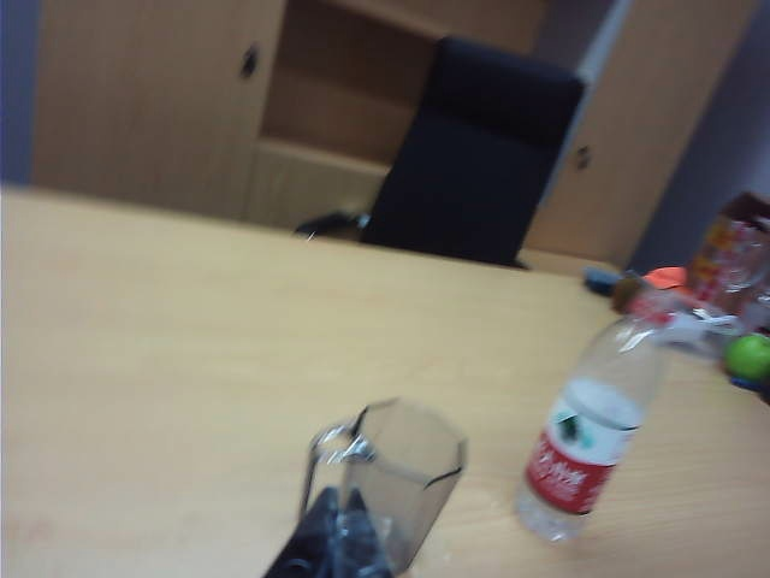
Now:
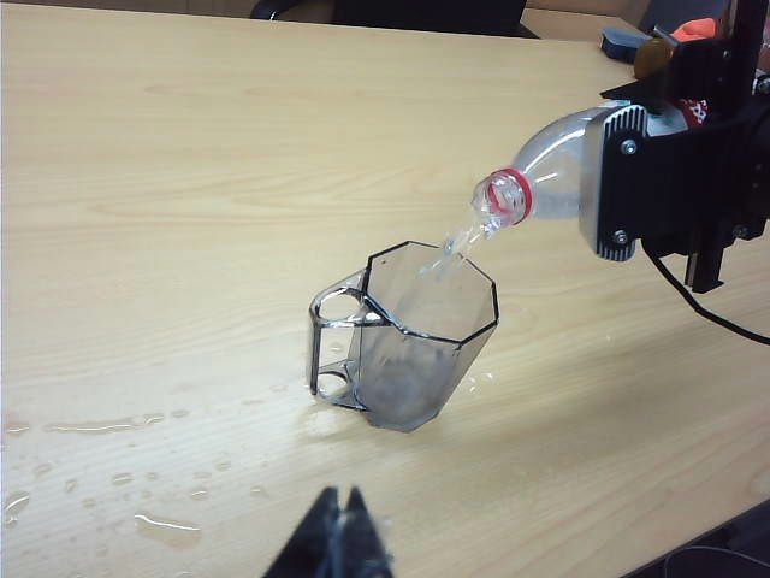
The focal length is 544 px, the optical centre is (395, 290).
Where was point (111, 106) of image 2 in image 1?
[172, 289]
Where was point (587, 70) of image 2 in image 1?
[571, 298]
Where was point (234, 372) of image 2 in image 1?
[234, 509]
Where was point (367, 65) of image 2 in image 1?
[383, 278]
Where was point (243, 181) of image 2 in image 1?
[268, 355]
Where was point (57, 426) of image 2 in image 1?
[79, 533]
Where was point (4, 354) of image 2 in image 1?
[48, 469]
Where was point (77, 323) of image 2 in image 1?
[112, 452]
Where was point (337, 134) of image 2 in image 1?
[351, 327]
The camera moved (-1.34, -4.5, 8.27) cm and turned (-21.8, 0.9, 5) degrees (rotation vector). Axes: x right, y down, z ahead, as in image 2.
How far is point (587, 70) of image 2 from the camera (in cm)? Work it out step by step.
In image 1: (571, 298)
Lens distortion: small
Without the rotation = (571, 298) rotated by (21.8, -0.9, -5) degrees = (565, 66)
Shift in x = 565 − 587 = -22 px
Pixels from centre = 565 − 395 = 170 px
Depth = (focal length × move right − pixels from centre × move ahead) / shift = (544 × (-1.34) − 170 × 8.27) / (-22) = (-728.96 − 1405.9) / (-22) = -2134.86 / (-22) = 97.0 cm
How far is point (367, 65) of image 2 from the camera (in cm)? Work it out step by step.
In image 1: (383, 278)
Lens distortion: small
Without the rotation = (383, 278) rotated by (21.8, -0.9, -5) degrees = (362, 60)
Shift in x = 362 − 367 = -5 px, too small to triangulate
Depth by eye ≈ 78.8 cm
